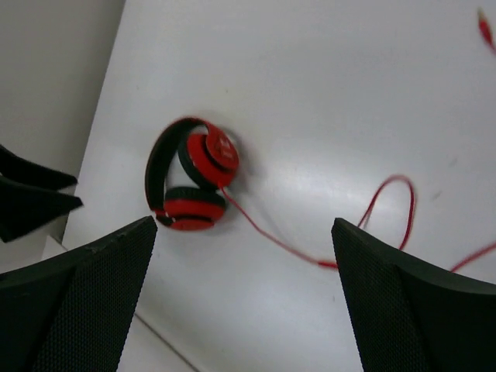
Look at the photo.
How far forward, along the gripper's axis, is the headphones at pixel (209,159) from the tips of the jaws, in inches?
8.1 in
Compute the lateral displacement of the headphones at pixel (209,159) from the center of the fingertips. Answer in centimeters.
left by 5.6 cm
